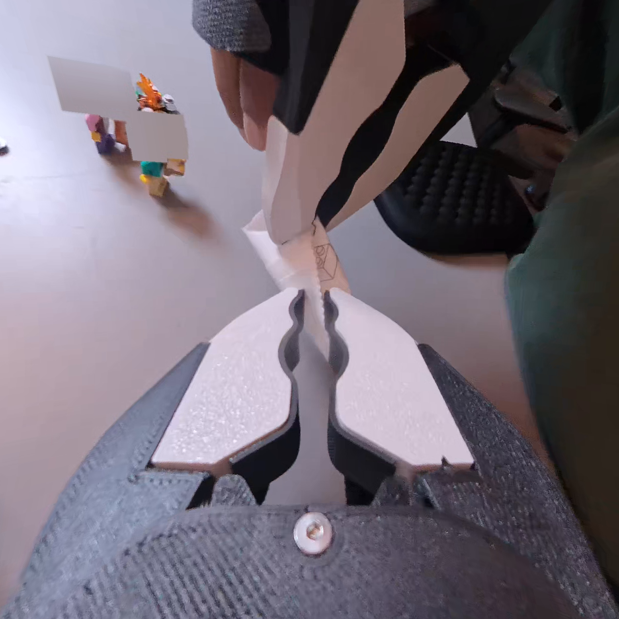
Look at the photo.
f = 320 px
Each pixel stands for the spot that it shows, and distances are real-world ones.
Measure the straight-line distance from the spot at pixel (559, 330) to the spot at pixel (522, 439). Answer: Approx. 8.0 in.
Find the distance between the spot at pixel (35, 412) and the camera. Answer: Approx. 5.4 in.
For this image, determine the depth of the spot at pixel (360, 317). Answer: Approx. 4.2 in.
